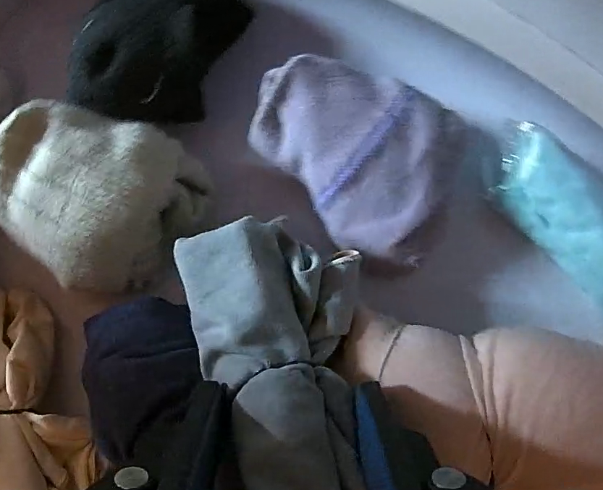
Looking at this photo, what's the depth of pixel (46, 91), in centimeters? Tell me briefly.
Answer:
Pixel (46, 91) lies at roughly 22.1 centimeters from the camera.
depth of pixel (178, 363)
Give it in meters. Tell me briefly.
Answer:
From the viewpoint of this photo, pixel (178, 363) is 0.131 meters away.
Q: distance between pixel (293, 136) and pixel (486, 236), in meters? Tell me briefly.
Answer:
Pixel (293, 136) and pixel (486, 236) are 0.109 meters apart.
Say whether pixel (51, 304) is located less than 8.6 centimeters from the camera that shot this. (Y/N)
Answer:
N
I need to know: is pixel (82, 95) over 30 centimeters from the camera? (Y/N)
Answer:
N
